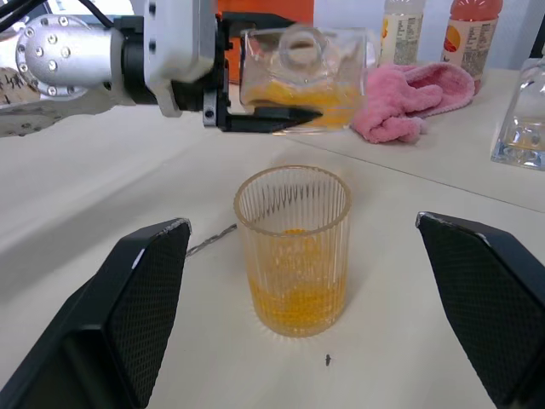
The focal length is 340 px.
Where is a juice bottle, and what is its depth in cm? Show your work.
Location: (473, 17)
Opposite edges: (446, 34), (490, 46)
Size in the image = sqrt((490 - 446)^2 + (46 - 34)^2) = 46 px
Physical size: about 6.3 cm
Distance = focal length * physical size / size in the image = 340 * 6.3 / 46 = 46.6 cm
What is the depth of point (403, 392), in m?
0.190
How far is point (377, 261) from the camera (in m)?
0.269
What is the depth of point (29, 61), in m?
0.214
